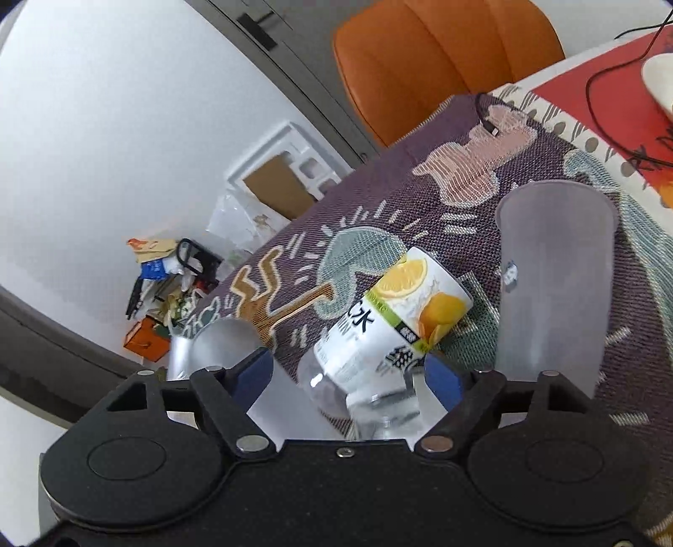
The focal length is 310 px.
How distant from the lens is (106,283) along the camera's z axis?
1.719 m

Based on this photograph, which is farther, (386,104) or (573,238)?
(386,104)

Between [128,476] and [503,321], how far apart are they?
168 millimetres

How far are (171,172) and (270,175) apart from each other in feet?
1.776

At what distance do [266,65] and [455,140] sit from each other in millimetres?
1232

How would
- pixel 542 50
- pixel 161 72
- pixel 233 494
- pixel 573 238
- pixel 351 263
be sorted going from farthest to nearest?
pixel 161 72 → pixel 542 50 → pixel 351 263 → pixel 573 238 → pixel 233 494

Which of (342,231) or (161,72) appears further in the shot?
(161,72)

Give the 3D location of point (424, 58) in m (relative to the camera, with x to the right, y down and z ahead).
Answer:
(0.149, -0.417, 0.473)

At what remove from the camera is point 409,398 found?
0.151m

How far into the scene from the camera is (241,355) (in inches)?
9.89

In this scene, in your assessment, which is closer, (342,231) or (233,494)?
(233,494)

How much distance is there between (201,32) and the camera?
3.075 ft

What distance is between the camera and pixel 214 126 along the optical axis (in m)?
1.281

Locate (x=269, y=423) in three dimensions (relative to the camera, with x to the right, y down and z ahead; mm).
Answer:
(-55, 104, 207)

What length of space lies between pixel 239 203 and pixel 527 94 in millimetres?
1376

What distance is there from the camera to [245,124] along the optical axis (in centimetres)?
131.5

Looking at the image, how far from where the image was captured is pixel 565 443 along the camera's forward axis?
4.7 centimetres

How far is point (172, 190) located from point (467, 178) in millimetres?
1620

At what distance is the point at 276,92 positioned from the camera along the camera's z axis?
4.077ft

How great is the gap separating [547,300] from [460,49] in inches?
22.82

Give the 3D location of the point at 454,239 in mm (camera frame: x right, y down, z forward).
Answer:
(92, -33, 252)

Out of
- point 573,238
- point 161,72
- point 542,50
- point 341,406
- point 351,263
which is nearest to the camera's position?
point 573,238

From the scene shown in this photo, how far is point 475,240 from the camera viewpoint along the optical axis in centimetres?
24.0
